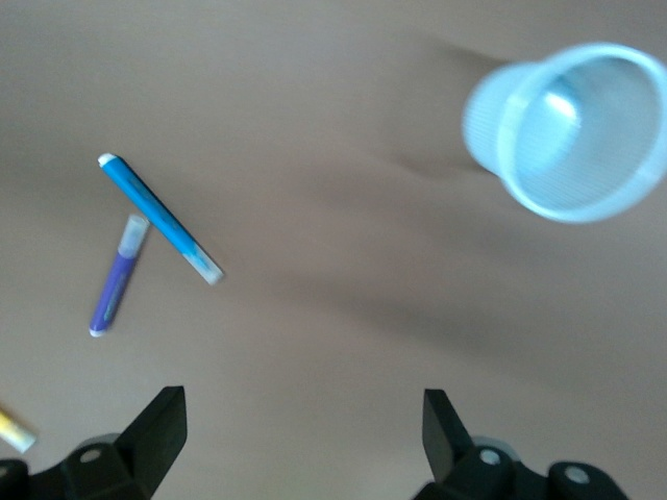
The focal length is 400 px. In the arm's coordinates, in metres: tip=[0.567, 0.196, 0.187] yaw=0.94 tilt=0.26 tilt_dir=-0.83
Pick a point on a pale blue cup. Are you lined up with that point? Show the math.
Pale blue cup: pixel (568, 125)
Where the gripper would land: (332, 241)
Error right in the picture ≈ 0.172 m
Error up in the picture ≈ 0.093 m
Picture right, in the arm's axes = (cos(yaw), sin(yaw)) = (cos(0.94), sin(0.94)) = (0.590, 0.808)
Picture up, in the arm's axes = (-sin(yaw), cos(yaw)) = (-0.808, 0.590)
Move = error right × picture right + error up × picture up = 0.172 × (0.590, 0.808) + 0.093 × (-0.808, 0.590) = (0.026, 0.194) m
New position = tip + move = (0.567, 0.196) + (0.026, 0.194) = (0.593, 0.390) m
Distance to move = √(0.026² + 0.194²) = 0.196 m
Lined up (within 0.02 m)? 0.196 ≥ 0.02, so no
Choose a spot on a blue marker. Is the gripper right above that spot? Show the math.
Blue marker: pixel (115, 167)
Where the gripper would land: (332, 241)
Error right in the picture ≈ -0.169 m
Error up in the picture ≈ 0.065 m
Picture right, in the arm's axes = (cos(yaw), sin(yaw)) = (cos(0.94), sin(0.94)) = (0.590, 0.808)
Picture up, in the arm's axes = (-sin(yaw), cos(yaw)) = (-0.808, 0.590)
Move = error right × picture right + error up × picture up = -0.169 × (0.590, 0.808) + 0.065 × (-0.808, 0.590) = (-0.152, -0.098) m
New position = tip + move = (0.567, 0.196) + (-0.152, -0.098) = (0.415, 0.098) m
Distance to move = √((-0.152)² + (-0.098)²) = 0.181 m
Lined up (within 0.02 m)? 0.181 ≥ 0.02, so no
